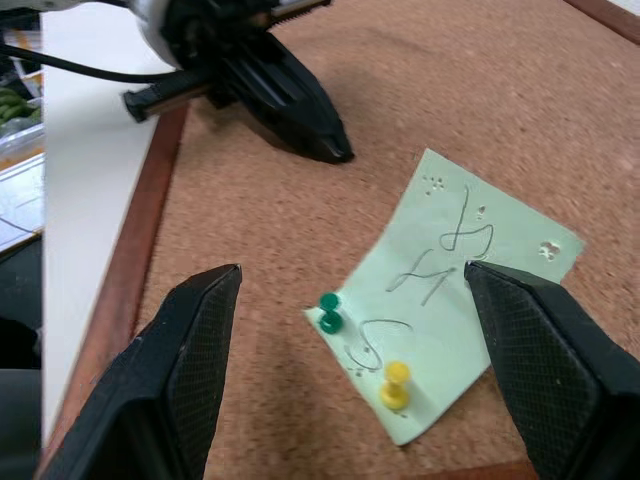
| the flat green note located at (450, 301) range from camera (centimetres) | 12.7 |
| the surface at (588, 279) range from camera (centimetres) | 12.5 |
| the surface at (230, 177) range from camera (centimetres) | 18.9 |
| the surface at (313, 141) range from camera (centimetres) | 17.9 |
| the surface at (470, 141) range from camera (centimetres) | 18.0 |
